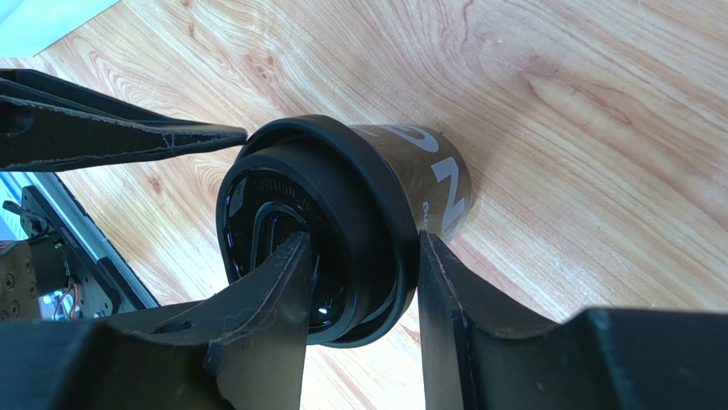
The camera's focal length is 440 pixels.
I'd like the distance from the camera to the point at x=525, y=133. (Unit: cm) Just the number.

20.1

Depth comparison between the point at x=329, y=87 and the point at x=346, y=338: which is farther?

point at x=329, y=87

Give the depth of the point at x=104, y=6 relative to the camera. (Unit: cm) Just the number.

34.7

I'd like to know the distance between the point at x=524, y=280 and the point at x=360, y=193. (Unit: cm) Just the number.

12.6

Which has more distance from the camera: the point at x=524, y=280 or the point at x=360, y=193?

point at x=524, y=280

